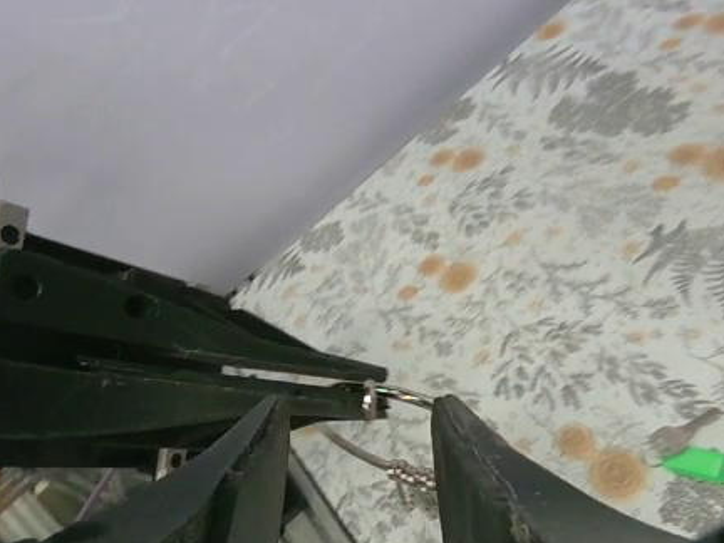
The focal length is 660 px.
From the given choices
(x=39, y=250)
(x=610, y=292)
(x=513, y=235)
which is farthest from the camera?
(x=513, y=235)

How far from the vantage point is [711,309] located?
502 millimetres

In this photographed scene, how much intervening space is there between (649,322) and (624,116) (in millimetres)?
270

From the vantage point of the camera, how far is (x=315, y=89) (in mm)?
848

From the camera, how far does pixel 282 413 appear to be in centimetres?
13.4

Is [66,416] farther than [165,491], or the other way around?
[66,416]

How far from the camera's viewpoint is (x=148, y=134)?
0.774 metres

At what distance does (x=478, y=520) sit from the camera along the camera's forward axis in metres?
0.088

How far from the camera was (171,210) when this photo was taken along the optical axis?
0.822 m

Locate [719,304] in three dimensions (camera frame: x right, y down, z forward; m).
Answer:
(0.276, 0.025, 0.502)

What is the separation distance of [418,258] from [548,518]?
2.061ft

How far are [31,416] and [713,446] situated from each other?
1.392 feet

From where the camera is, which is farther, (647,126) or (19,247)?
(647,126)

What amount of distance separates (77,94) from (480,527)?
747mm

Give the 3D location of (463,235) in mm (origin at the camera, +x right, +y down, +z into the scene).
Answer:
(106, -37, 695)

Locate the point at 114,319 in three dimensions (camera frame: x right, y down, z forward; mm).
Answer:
(-73, 14, 193)

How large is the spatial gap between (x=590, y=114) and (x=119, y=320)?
2.114 ft

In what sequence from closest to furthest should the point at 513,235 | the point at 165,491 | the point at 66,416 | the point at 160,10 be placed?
the point at 165,491 → the point at 66,416 → the point at 513,235 → the point at 160,10

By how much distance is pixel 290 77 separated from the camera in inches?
32.53

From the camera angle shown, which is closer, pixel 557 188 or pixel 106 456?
pixel 106 456

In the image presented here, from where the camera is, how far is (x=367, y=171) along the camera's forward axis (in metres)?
0.910

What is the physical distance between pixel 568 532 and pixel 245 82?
79.0cm

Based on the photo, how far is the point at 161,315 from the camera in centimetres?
19.9
